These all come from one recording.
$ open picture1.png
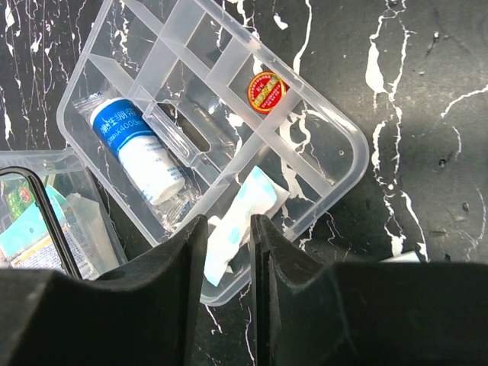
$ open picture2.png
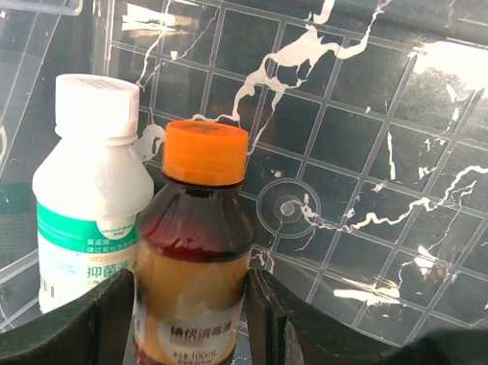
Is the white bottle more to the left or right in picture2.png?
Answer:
left
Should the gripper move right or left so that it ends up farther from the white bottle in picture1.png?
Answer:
right
